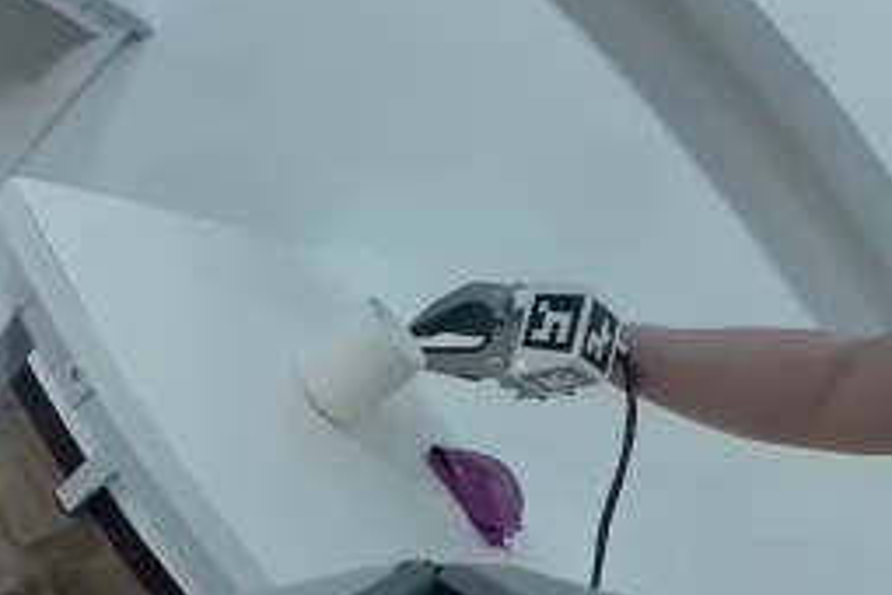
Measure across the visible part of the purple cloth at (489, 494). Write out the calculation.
Physical size ≈ 11.7 cm
Endpoints: (456, 448), (516, 530)
Size in pixels = √((516 − 456)² + (530 − 448)²) = 102 px
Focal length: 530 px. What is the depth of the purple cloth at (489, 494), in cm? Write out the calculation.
Depth = focal length × physical size / size in pixels = 530 × 11.7 / 102 = 60.8 cm
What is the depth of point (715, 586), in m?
0.755
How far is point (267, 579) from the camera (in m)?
0.262
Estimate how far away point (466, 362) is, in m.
0.500
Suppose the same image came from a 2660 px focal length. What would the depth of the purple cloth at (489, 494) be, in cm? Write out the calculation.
Depth = focal length × physical size / size in pixels = 2660 × 11.7 / 102 = 305.1 cm
